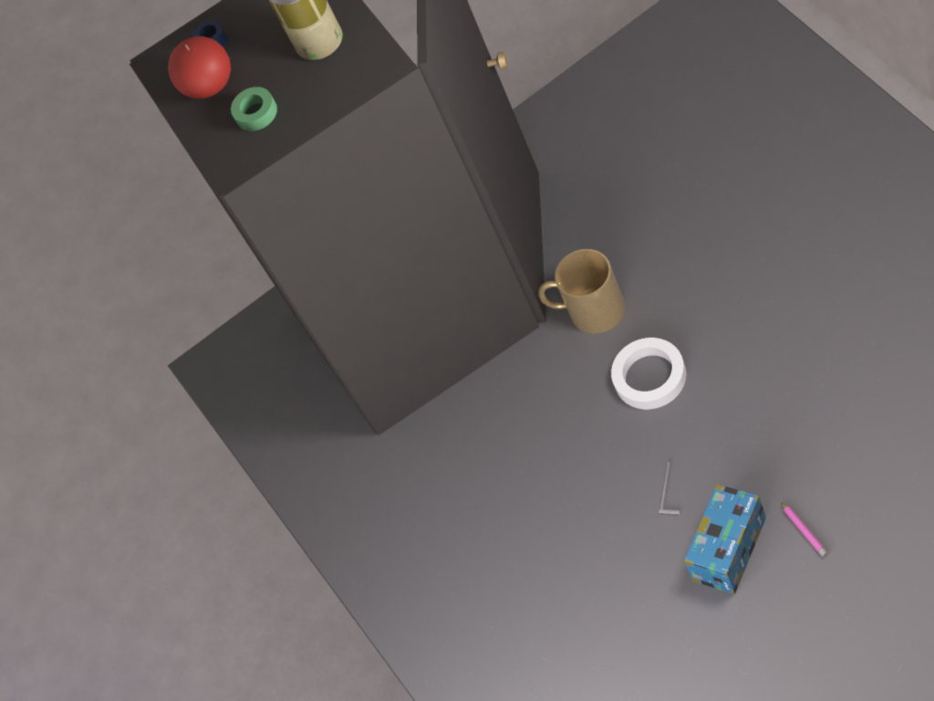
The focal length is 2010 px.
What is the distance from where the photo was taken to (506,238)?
9.605 ft

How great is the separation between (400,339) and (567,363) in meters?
0.279

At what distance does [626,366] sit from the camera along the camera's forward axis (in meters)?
3.032

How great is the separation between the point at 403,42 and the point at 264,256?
6.383ft

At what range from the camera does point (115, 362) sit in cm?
429.9

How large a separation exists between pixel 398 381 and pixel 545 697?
1.762 feet

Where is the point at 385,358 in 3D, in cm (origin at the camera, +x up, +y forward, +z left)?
(-1.1, 297.6, 12.1)

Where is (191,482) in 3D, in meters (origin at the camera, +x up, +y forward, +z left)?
(-0.268, 4.090, 0.562)

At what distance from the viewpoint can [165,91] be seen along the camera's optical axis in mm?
2687

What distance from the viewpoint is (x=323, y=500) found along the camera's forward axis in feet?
10.077

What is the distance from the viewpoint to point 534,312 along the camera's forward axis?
3.099m

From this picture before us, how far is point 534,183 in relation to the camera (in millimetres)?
3212

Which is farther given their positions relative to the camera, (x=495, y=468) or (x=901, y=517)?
(x=495, y=468)

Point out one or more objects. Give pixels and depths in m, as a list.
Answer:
- mug (586, 291): 3.129 m

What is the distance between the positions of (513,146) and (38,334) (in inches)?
66.06

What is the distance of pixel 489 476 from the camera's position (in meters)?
3.013

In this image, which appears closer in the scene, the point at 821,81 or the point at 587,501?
the point at 587,501

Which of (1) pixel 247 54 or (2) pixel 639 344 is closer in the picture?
(1) pixel 247 54
